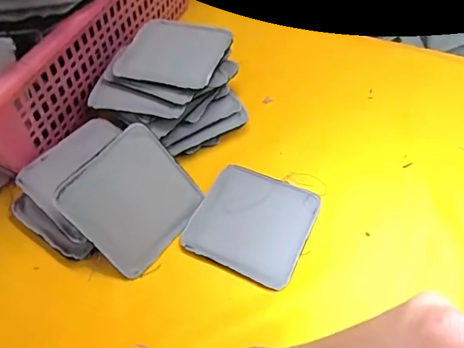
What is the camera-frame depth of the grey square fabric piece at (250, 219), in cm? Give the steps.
Opposite edges: (203, 199), (304, 246)
Real size parallel to the image plane: about 12.9 cm
Apparent size = sqrt((304 - 203)^2 + (246 - 199)^2) = 111 px
Focal length: about 420 px
Depth = focal length * real size / apparent size = 420 * 12.9 / 111 = 48.8 cm
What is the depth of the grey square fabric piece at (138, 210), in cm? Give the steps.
Opposite edges: (88, 240), (172, 157)
Real size parallel to the image plane: about 13.0 cm
Apparent size = sqrt((172 - 88)^2 + (240 - 157)^2) = 118 px
Depth = focal length * real size / apparent size = 420 * 13.0 / 118 = 46.3 cm
